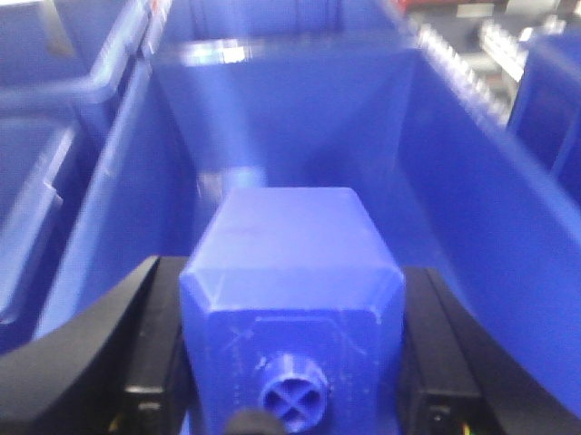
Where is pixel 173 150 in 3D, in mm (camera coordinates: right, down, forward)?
(-134, -60, 566)

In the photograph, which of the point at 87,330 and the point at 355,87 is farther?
the point at 355,87

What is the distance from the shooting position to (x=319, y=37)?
38.07 inches

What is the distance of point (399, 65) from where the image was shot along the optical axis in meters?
0.554

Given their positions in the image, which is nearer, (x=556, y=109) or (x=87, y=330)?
(x=87, y=330)

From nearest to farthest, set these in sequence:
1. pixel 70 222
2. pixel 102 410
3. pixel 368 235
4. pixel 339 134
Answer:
pixel 102 410, pixel 368 235, pixel 70 222, pixel 339 134

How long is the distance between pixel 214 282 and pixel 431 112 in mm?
486

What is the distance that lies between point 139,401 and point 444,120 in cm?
46.9

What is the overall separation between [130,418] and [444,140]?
46.8 cm

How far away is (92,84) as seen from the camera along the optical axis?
0.445m

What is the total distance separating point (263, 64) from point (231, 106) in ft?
0.221

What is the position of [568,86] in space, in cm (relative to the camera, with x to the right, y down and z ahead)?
(30.3, -11.7, 47.3)

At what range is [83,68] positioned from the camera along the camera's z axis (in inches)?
28.99

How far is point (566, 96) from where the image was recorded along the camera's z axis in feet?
1.600

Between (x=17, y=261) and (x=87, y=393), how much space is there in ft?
0.929

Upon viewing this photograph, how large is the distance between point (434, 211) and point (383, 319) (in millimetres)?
475

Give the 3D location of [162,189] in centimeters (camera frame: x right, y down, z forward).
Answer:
(-13.0, -0.9, 49.6)

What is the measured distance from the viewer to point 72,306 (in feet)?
0.891

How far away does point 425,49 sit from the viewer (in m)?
0.537

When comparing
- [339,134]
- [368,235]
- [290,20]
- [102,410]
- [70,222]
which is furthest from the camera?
[290,20]

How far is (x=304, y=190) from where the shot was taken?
0.131 metres

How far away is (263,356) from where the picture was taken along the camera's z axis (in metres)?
0.077

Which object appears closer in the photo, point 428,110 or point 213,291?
point 213,291
